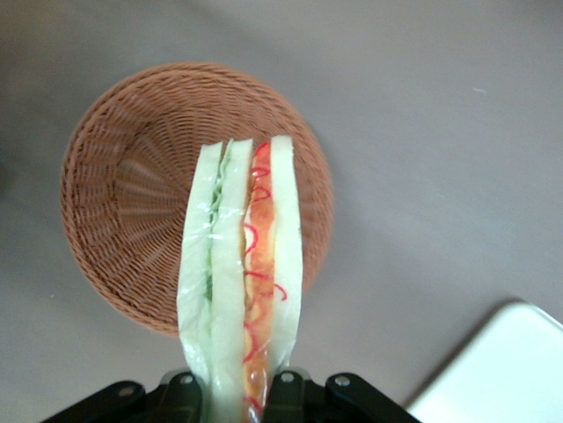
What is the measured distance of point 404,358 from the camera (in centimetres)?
42.6

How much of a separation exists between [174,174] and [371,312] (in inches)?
11.39

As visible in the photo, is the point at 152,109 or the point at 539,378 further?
the point at 539,378

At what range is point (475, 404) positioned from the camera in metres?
0.424

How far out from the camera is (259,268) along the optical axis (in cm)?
12.5

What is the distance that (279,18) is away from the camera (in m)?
0.372

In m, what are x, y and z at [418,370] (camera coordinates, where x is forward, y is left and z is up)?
(0.428, -0.169, -0.195)

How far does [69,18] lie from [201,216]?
0.401 metres

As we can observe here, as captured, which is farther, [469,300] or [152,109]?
[469,300]

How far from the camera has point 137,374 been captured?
45.9 cm

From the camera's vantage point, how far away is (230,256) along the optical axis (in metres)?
0.126

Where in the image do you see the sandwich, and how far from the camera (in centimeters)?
[244,282], 12.3 centimeters

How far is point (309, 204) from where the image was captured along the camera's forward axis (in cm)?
36.4

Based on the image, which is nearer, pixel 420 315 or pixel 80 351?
pixel 420 315

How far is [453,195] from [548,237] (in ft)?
0.392

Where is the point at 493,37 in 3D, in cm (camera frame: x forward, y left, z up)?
(35.9, -22.2, 18.9)

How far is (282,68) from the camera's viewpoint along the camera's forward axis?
1.248 feet

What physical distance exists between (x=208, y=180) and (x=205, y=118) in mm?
263
